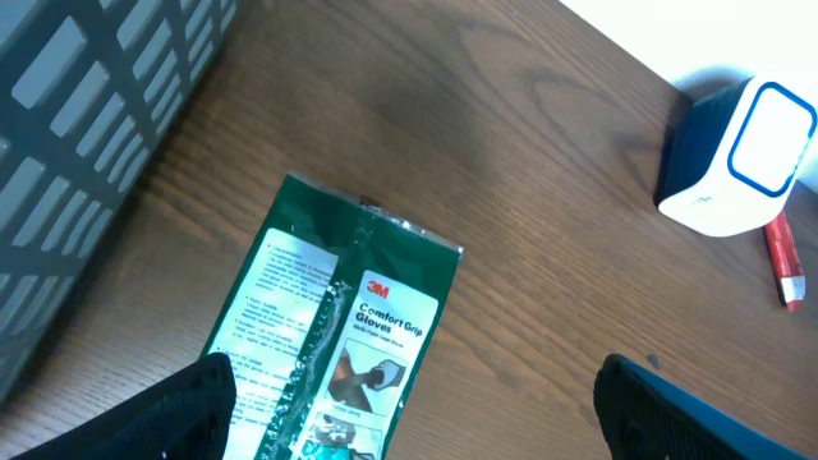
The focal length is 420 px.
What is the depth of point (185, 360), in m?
0.250
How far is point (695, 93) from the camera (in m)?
0.436
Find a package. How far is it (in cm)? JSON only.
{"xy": [334, 308], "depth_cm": 26.9}
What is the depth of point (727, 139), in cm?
34.3
